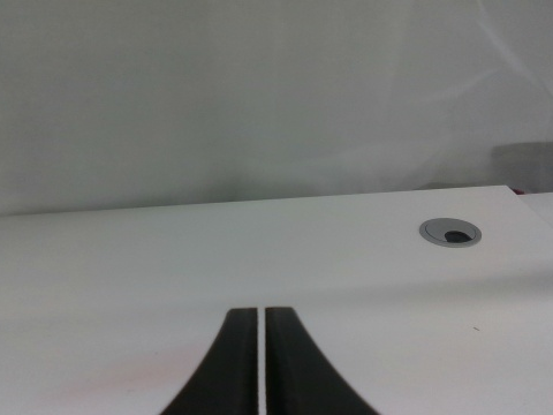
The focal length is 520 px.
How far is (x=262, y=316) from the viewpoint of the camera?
0.361 metres

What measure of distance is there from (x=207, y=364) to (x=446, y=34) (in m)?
0.567

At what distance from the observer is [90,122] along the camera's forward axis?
554mm

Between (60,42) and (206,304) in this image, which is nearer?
(206,304)

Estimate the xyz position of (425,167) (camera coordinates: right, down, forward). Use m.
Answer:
(0.180, -0.048, 0.648)

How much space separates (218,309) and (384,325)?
0.128 metres

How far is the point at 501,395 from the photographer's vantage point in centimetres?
33.5

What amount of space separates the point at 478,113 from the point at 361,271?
0.928ft

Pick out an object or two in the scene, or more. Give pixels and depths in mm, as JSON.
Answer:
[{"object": "round grey grommet", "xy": [449, 232], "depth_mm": 522}]

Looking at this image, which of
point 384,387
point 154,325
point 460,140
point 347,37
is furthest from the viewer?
point 460,140

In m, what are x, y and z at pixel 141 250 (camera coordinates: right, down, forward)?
(-0.133, 0.042, 0.502)

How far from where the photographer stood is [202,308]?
418 millimetres

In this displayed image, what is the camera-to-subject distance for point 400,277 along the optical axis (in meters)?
0.454

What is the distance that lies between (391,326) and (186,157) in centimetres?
30.8

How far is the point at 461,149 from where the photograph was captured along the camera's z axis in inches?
25.36

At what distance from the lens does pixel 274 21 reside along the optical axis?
21.17 inches

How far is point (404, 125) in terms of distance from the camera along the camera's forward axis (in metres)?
0.617
